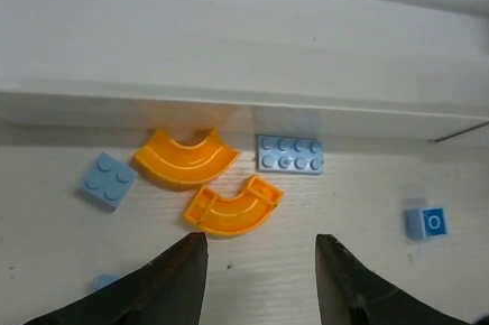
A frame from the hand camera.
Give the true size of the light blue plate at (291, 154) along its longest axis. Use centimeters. 3.2 centimeters.
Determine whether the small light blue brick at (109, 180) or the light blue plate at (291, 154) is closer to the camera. The small light blue brick.
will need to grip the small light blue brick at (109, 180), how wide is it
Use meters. 0.016 meters.
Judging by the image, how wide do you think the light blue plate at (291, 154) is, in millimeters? 17 millimeters.
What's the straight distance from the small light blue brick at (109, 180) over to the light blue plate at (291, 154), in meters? 0.079 meters.
